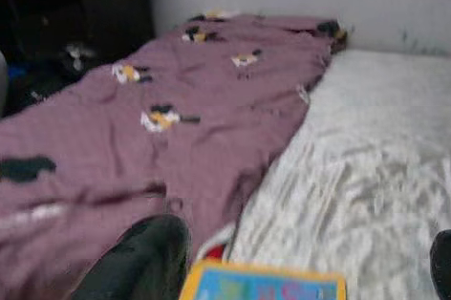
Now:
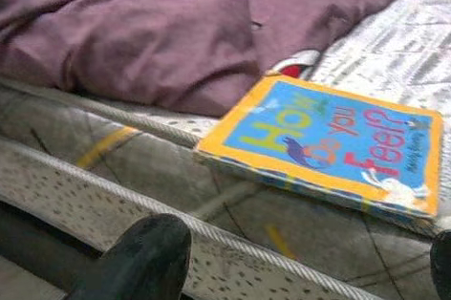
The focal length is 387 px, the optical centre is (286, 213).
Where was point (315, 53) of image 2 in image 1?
[232, 226]
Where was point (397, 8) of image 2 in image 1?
[296, 145]
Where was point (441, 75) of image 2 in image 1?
[341, 224]
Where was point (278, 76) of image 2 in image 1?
[204, 263]
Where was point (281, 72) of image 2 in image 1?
[205, 256]
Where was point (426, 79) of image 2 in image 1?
[329, 232]
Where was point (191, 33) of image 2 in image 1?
hidden
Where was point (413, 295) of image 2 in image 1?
out of view
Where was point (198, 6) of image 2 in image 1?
[126, 225]
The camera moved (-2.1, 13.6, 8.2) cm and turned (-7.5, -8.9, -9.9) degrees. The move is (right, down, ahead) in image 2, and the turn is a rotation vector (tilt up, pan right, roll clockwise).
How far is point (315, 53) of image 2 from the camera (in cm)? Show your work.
Same point in image 1: (232, 226)
Lens distortion: small
With the camera's turn undone = (232, 226) rotated by (7.5, 8.9, 9.9) degrees = (295, 171)
Parallax in y = 171 − 53 = 118 px
Pixels from centre = 171 − 213 = -42 px
Depth = (focal length × move down − pixels from centre × move ahead) / parallax = (387 × 13.6 − (-42) × 8.2) / 118 = (5263.2 − (-344.4)) / 118 = 5607.6 / 118 = 47.5 cm
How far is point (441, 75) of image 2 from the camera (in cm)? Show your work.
Same point in image 1: (341, 224)
Lens distortion: small
With the camera's turn undone = (341, 224) rotated by (7.5, 8.9, 9.9) degrees = (406, 188)
Parallax in y = 188 − 75 = 113 px
Pixels from centre = 188 − 213 = -25 px
Depth = (focal length × move down − pixels from centre × move ahead) / parallax = (387 × 13.6 − (-25) × 8.2) / 113 = (5263.2 − (-205)) / 113 = 5468.2 / 113 = 48.4 cm
